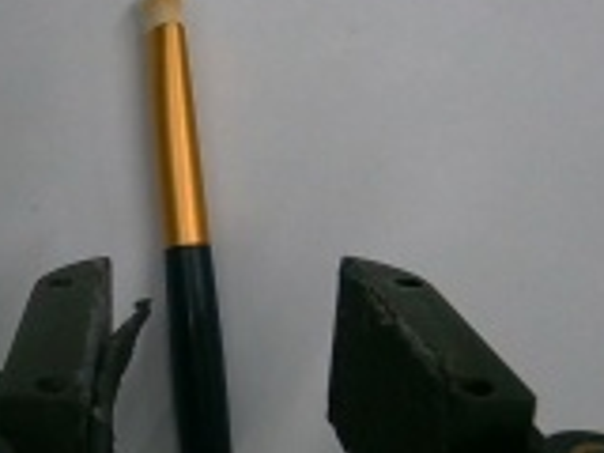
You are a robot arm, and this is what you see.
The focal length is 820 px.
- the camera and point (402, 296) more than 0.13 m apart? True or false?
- false
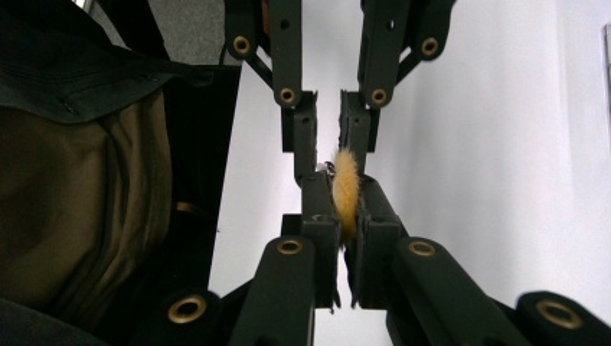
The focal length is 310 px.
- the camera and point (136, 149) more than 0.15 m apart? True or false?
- true
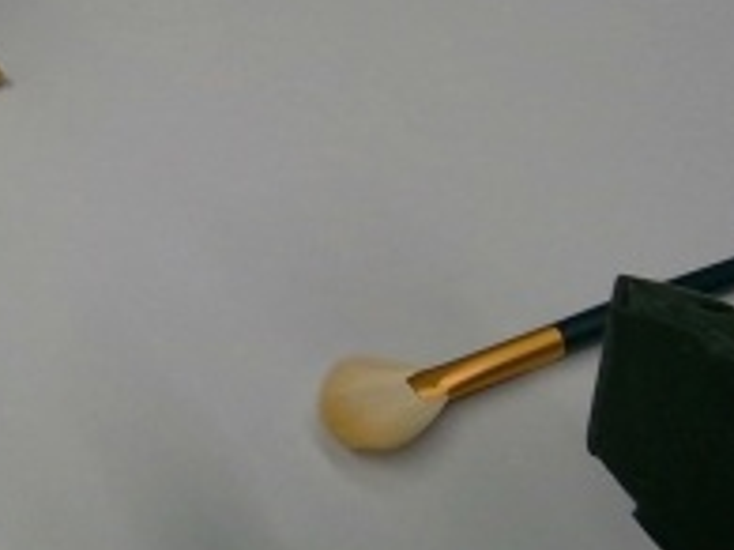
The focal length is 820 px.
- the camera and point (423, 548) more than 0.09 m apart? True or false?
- true
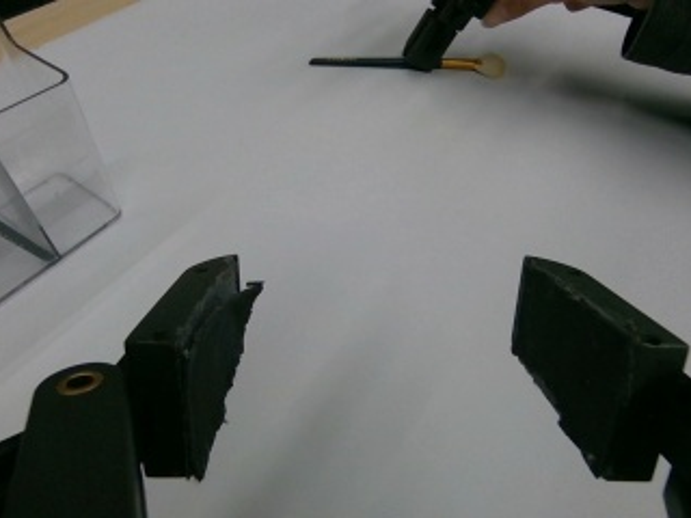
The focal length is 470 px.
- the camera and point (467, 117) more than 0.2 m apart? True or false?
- true
